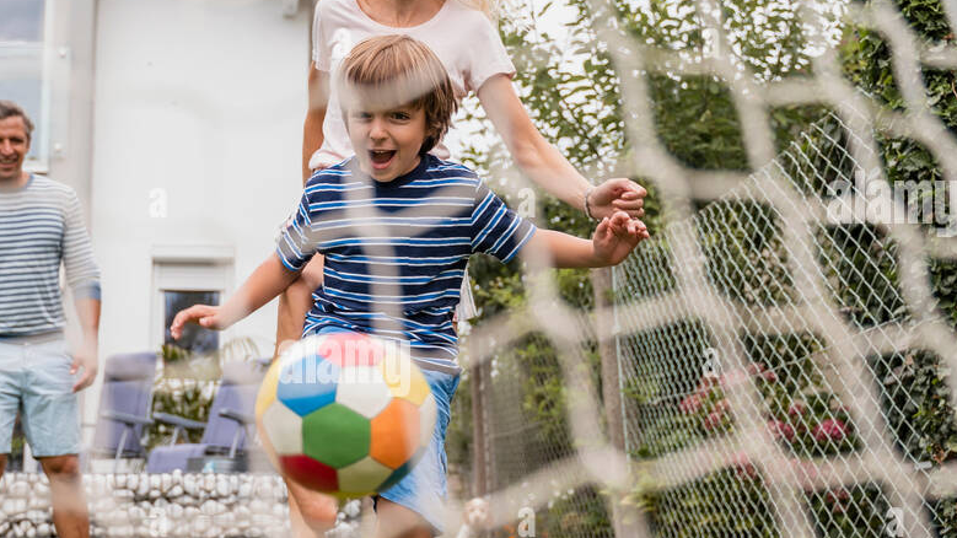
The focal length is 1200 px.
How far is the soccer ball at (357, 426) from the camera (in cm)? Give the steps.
Endpoints: (256, 416), (435, 416)
Real span ≈ 27.5 cm
Apparent span = 435 - 256 = 179 px
Depth = focal length × real span / apparent span = 1200 × 27.5 / 179 = 184.4 cm
